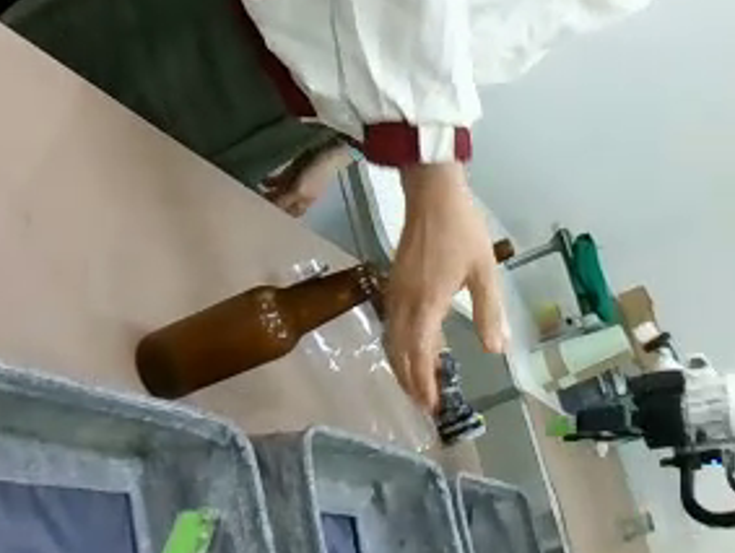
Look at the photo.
Q: What's the depth of pixel <422, 157> in this frame?
[a] 0.77 m
[b] 1.41 m
[c] 0.42 m
[d] 2.57 m
A: [a]
Q: Pixel <572, 315> further away than pixel <427, 276>?
[a] No
[b] Yes
A: [b]
Q: Say the depth of pixel <588, 538>.
[a] 2.23 m
[b] 12.20 m
[c] 6.92 m
[d] 3.92 m
A: [a]
Q: Which is closer: pixel <645, 315>, pixel <603, 203>?
[a] pixel <645, 315>
[b] pixel <603, 203>
A: [a]
Q: Estimate the camera's range to pixel <655, 42>.
[a] 2.66 m
[b] 11.15 m
[c] 5.45 m
A: [a]
